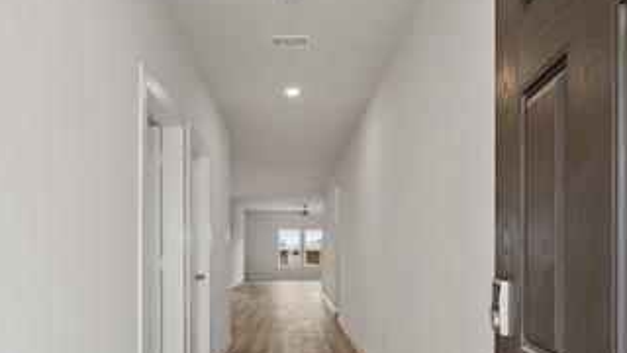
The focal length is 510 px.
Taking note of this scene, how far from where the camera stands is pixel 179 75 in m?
3.42

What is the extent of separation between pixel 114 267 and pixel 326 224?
8.65m

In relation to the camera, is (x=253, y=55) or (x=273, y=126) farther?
(x=273, y=126)

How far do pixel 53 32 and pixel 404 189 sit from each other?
92.2 inches

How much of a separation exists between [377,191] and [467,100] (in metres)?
2.35

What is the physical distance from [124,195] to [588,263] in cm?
196

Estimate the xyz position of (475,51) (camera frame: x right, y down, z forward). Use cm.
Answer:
(65, -49, 216)

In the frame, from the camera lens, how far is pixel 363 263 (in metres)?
5.22

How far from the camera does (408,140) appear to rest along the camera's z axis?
3.38 m

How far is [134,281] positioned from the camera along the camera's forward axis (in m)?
2.30

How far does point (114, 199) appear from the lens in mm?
2125

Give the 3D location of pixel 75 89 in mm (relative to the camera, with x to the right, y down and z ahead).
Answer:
(-833, -295, 1805)

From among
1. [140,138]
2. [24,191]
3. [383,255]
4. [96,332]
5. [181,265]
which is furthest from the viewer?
[383,255]

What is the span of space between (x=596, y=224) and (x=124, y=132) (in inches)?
79.4

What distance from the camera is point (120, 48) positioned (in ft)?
7.50

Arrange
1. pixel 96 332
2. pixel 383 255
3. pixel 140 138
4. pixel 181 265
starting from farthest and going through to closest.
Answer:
1. pixel 383 255
2. pixel 181 265
3. pixel 140 138
4. pixel 96 332

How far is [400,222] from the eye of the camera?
139 inches

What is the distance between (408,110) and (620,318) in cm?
286

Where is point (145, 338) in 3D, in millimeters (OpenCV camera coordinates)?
(-915, 885, 2673)

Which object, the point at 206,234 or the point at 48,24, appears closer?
the point at 48,24

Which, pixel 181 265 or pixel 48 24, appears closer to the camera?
pixel 48 24

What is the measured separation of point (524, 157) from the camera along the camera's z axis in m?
0.97

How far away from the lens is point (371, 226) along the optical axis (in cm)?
481
